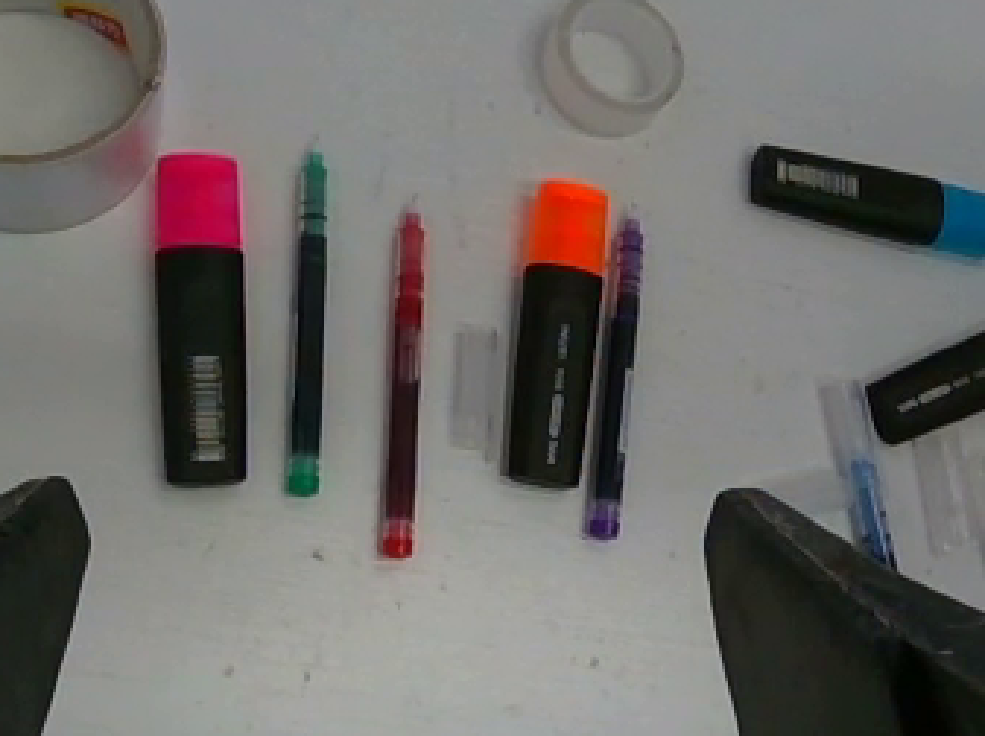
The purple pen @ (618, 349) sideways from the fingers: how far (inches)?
Roughly 2.7in to the right for the purple pen @ (618, 349).
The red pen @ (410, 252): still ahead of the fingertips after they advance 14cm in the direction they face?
yes
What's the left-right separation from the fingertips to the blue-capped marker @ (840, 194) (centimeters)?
Probably 15.5cm to the right.
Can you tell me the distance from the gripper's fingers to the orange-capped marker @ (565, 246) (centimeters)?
I'd put it at 25.0cm.
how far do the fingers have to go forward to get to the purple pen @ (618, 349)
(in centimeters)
About 17.5cm.
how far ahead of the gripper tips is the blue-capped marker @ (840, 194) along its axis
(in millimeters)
Around 242mm to go.
